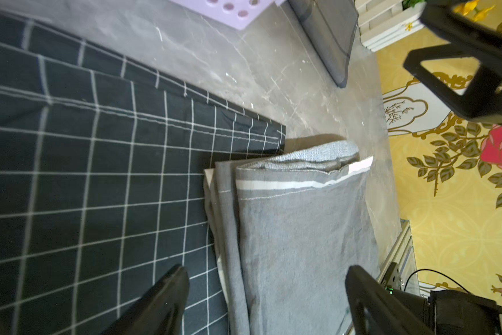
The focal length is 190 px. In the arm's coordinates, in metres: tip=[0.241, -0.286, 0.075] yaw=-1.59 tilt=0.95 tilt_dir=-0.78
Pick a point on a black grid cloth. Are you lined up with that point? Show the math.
Black grid cloth: pixel (107, 136)
Going straight down, the gripper lands at: (204, 252)
Gap right in the picture ≈ -0.063 m
Gap up in the picture ≈ 0.068 m
Picture right, in the arm's axes = (cos(yaw), sin(yaw)) = (cos(-1.59), sin(-1.59)) = (-0.019, -1.000)
Picture up, in the arm's axes = (-sin(yaw), cos(yaw)) = (1.000, -0.019)
Move = gap right * picture right + gap up * picture up = -0.063 * (-0.019, -1.000) + 0.068 * (1.000, -0.019) = (0.069, 0.062) m
Target = tip + move = (0.241, -0.286) + (0.069, 0.062) = (0.310, -0.224) m
Distance to move = sqrt(0.069^2 + 0.062^2) = 0.093 m
Lined up (within 0.02 m)? 0.093 >= 0.02, so no
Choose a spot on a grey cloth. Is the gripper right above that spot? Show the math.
Grey cloth: pixel (288, 203)
Going straight down, the gripper lands at: (204, 252)
Gap right in the picture ≈ 0.072 m
Gap up in the picture ≈ 0.032 m
Picture right, in the arm's axes = (cos(yaw), sin(yaw)) = (cos(-1.59), sin(-1.59)) = (-0.019, -1.000)
Picture up, in the arm's axes = (-sin(yaw), cos(yaw)) = (1.000, -0.019)
Move = gap right * picture right + gap up * picture up = 0.072 * (-0.019, -1.000) + 0.032 * (1.000, -0.019) = (0.031, -0.073) m
Target = tip + move = (0.241, -0.286) + (0.031, -0.073) = (0.272, -0.359) m
Distance to move = sqrt(0.031^2 + (-0.073)^2) = 0.079 m
Lined up (within 0.02 m)? 0.079 >= 0.02, so no
